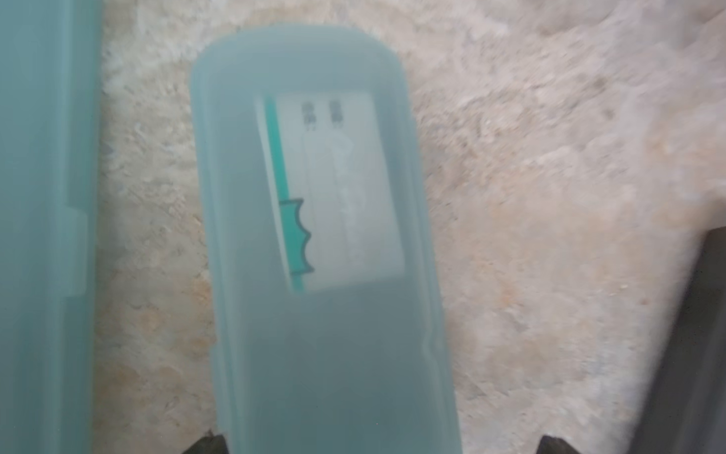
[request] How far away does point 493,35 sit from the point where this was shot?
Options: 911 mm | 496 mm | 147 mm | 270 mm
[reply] 147 mm
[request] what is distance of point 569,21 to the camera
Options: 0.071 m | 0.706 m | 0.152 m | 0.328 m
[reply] 0.152 m
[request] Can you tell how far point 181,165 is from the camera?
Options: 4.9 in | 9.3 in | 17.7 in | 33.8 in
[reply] 4.9 in
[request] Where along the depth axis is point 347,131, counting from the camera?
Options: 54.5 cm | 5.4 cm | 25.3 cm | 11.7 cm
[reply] 11.7 cm
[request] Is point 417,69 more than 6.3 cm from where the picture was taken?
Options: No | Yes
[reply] Yes
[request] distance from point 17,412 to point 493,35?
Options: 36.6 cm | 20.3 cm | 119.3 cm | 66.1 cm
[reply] 20.3 cm
